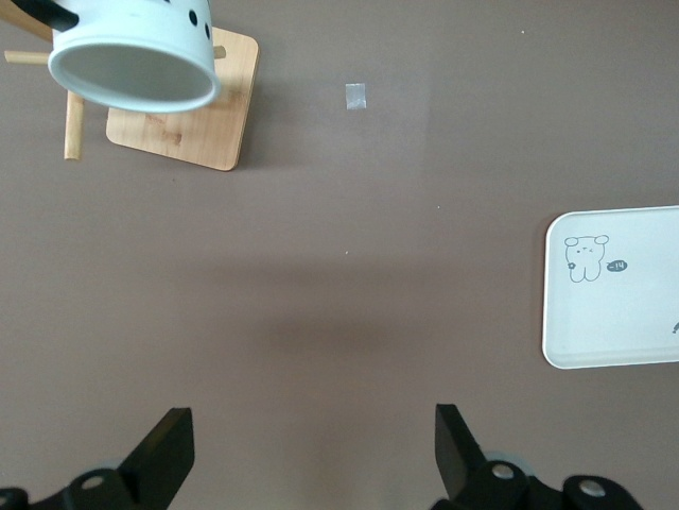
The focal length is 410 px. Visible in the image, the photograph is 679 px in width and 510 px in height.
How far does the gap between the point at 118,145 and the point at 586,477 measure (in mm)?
567

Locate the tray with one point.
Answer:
(615, 289)

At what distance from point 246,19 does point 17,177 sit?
349 millimetres

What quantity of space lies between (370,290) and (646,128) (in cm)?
40.9

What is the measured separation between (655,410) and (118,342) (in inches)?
30.32

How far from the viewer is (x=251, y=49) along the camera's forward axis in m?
0.484

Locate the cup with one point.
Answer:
(133, 53)

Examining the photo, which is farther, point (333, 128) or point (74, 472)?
point (74, 472)

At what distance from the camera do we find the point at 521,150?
522mm

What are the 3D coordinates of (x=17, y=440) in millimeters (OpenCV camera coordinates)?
(-461, 256, 579)

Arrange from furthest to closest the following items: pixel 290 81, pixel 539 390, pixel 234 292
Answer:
pixel 539 390, pixel 234 292, pixel 290 81

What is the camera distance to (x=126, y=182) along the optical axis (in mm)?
519

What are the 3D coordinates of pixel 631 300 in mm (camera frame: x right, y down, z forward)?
(399, 56, 562)

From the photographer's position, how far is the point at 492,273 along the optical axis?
0.551m

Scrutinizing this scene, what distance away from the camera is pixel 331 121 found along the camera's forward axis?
511 millimetres

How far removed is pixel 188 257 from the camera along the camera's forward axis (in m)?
0.538

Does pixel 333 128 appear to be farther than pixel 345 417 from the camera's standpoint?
No

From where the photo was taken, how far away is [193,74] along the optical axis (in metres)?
0.276

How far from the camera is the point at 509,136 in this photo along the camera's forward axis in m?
0.519
